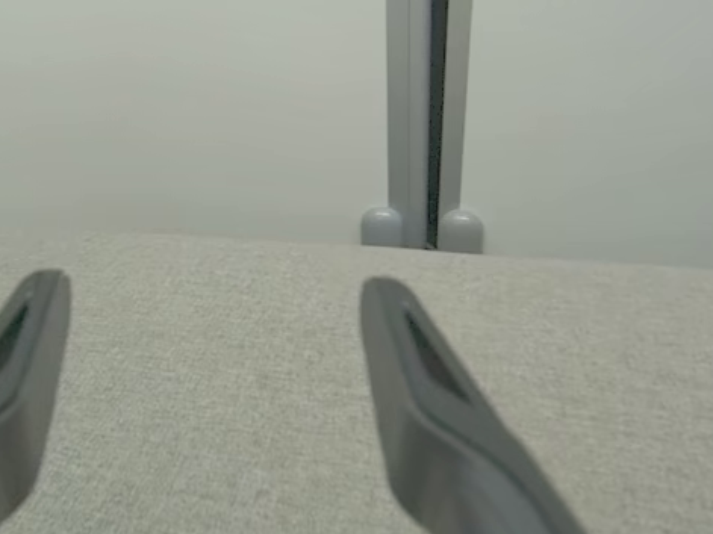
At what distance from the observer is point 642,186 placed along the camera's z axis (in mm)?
648

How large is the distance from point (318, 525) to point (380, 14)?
18.41 inches

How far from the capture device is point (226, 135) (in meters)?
0.686

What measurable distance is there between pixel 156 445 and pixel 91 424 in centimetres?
3.1

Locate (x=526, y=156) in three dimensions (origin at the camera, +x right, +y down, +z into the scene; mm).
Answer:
(140, -93, 655)

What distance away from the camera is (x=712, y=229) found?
65.6 cm

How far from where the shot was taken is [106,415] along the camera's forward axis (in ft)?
0.926

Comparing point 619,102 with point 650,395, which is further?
point 619,102

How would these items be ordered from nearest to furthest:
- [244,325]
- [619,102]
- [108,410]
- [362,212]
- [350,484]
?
[350,484] < [108,410] < [244,325] < [619,102] < [362,212]

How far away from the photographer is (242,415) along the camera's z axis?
0.284 meters

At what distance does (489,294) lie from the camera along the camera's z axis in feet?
1.211

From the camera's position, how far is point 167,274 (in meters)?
0.390

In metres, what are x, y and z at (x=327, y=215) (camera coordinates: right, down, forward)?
(-0.028, -0.050, 0.713)

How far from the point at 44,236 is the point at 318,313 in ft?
0.681

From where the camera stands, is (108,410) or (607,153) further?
(607,153)

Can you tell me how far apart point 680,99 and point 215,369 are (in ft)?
1.498

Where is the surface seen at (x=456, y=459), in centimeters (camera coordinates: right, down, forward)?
(1.0, 2.0, 8.0)

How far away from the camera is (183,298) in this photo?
0.364 meters

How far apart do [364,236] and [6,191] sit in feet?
1.309

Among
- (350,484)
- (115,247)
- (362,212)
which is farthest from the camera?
(362,212)

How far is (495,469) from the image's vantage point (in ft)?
0.258

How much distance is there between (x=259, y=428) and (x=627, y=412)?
0.135 metres

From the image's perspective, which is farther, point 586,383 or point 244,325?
point 244,325
